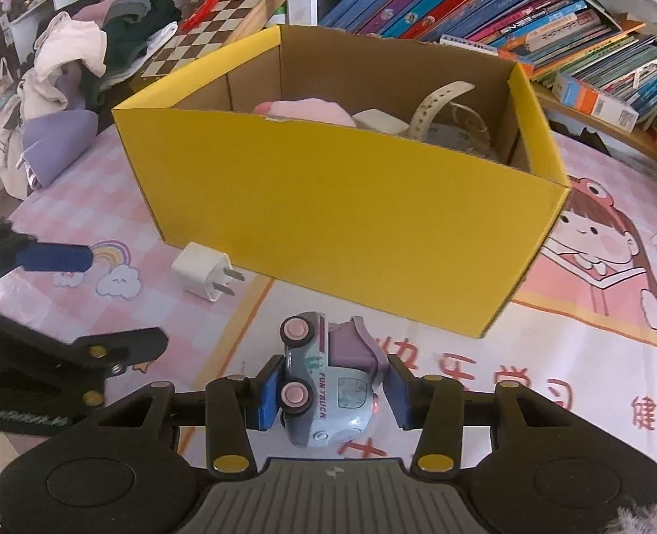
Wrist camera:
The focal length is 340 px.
Query: Point to the toy truck, then give the depth in cm.
Result: [330, 384], 12 cm
Query: How much is the distance from the pale strap at [437, 102] to point [513, 206]? Round it. Tell me briefly.
Result: Straight-line distance, the pale strap at [437, 102] to point [513, 206]: 14 cm.
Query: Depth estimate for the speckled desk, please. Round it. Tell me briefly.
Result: No speckled desk in view, so I can't say.
Query: depth of point [602, 104]
Round it. Tell me briefly.
Result: The z-distance from the camera to point [602, 104] is 36 cm.
